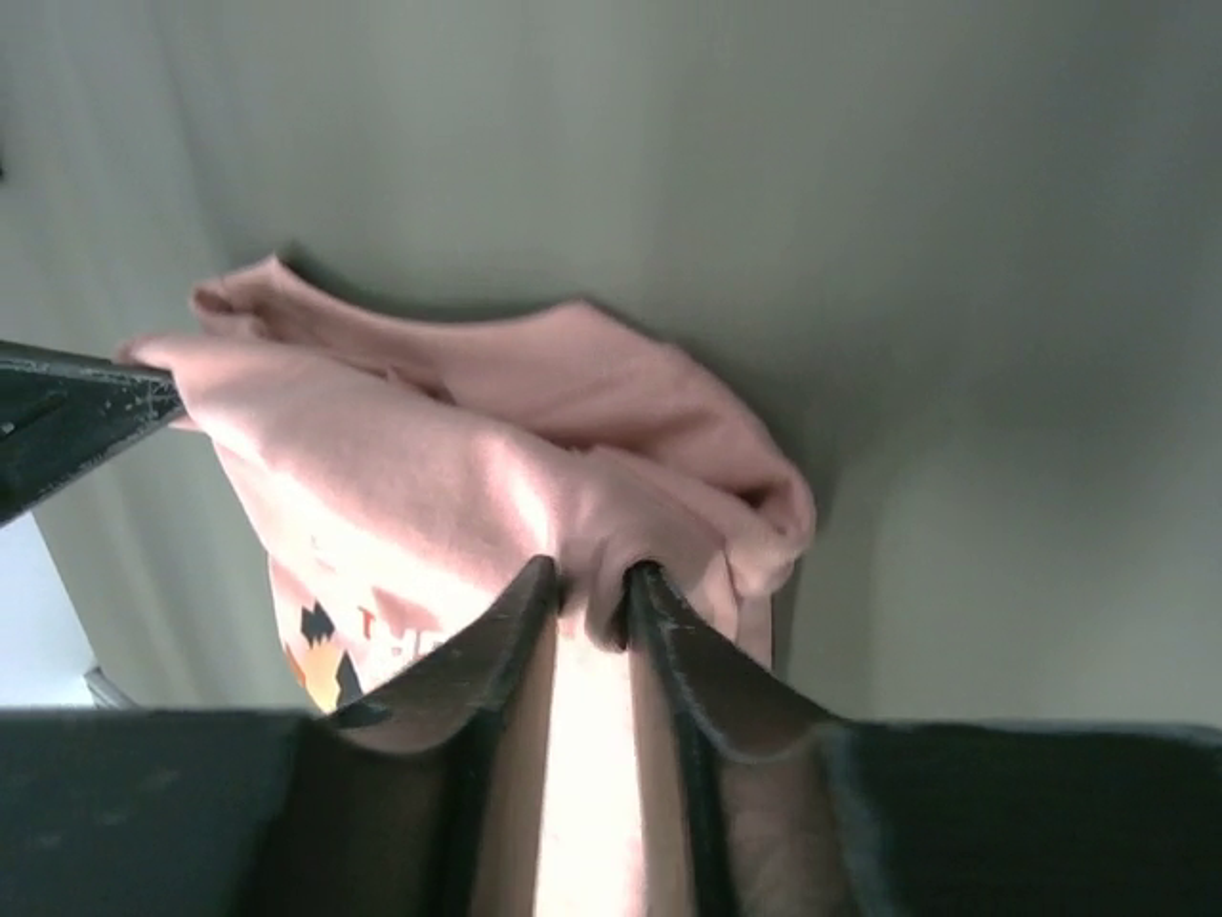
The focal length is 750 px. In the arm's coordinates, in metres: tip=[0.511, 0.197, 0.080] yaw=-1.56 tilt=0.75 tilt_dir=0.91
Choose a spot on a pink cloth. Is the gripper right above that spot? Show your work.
Pink cloth: pixel (405, 459)
Going straight down, the gripper lands at: (598, 561)
Gap right in the image ≈ -0.071 m
Gap up in the image ≈ -0.001 m
Image right, in the arm's axes = (cos(yaw), sin(yaw)) = (cos(-1.56), sin(-1.56)) = (0.011, -1.000)
Image up, in the arm's axes = (-sin(yaw), cos(yaw)) = (1.000, 0.011)
Move = gap right × image right + gap up × image up = -0.071 × (0.011, -1.000) + (-0.001) × (1.000, 0.011) = (-0.002, 0.071) m
Goal = tip + move = (0.511, 0.197) + (-0.002, 0.071) = (0.509, 0.268) m
Distance to move = √((-0.002)² + 0.071²) = 0.071 m
Lined up (within 0.02 m)? 0.071 ≥ 0.02, so no
